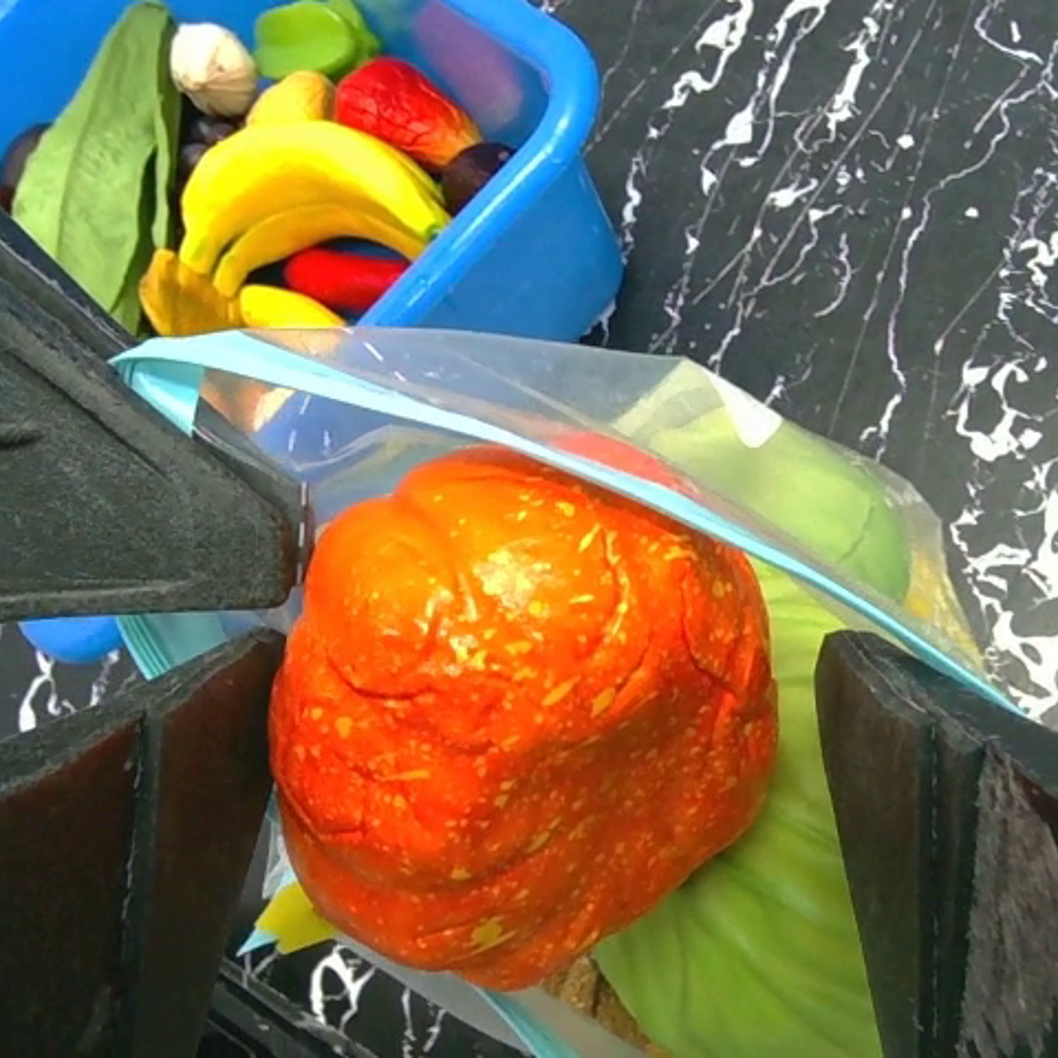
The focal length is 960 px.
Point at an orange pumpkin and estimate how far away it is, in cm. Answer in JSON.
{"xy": [530, 695], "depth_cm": 11.6}
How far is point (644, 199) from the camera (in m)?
0.464
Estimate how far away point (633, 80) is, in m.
0.488
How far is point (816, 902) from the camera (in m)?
0.159
